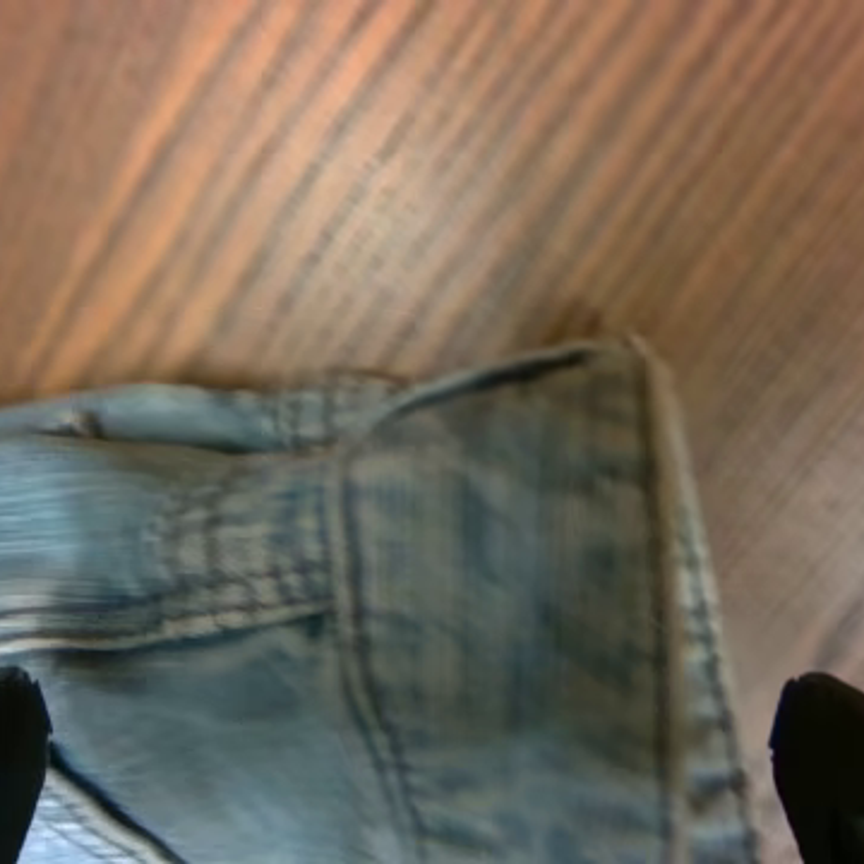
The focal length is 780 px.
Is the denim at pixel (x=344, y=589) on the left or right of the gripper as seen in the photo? It's left for the denim at pixel (x=344, y=589).
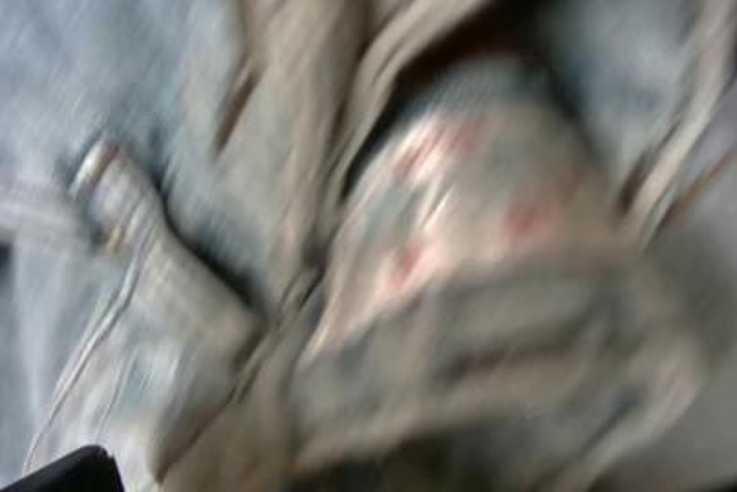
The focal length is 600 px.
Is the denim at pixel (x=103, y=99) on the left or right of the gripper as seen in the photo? It's left for the denim at pixel (x=103, y=99).
